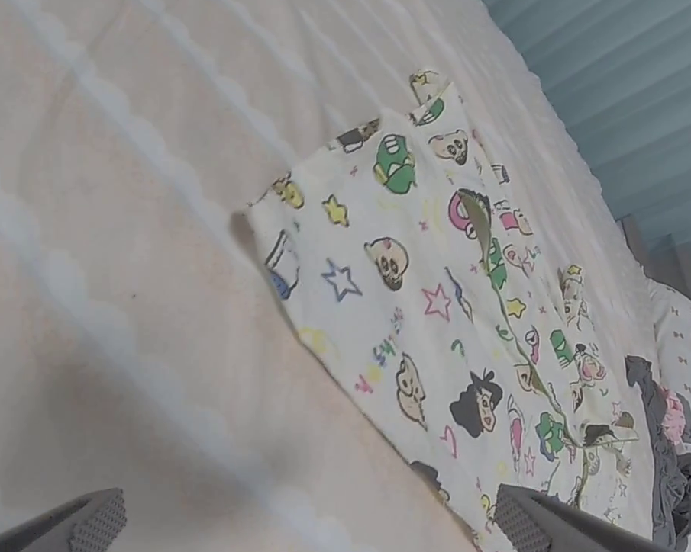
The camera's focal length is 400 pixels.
Relative to the camera, the point at (581, 101) sits at a depth of 134.6 cm.
The camera's distance to the point at (536, 4) is greater than its distance to the point at (128, 460) by 104.1 cm.
From the viewpoint of this photo, the point at (663, 329) is 114.5 cm away.
Out of the point at (464, 96) and the point at (234, 425), the one further from the camera is the point at (464, 96).
